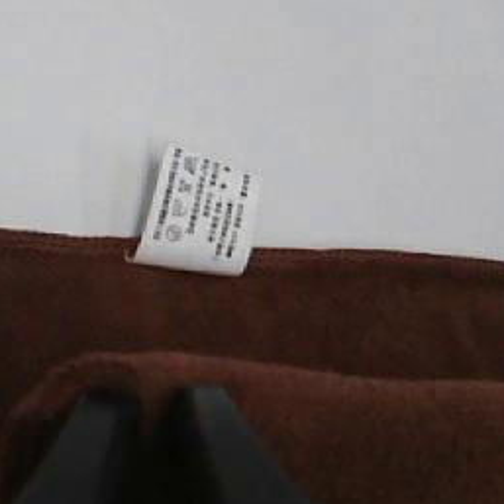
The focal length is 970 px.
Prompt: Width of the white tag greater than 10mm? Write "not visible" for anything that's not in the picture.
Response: Yes.

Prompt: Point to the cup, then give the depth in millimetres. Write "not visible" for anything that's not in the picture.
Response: not visible

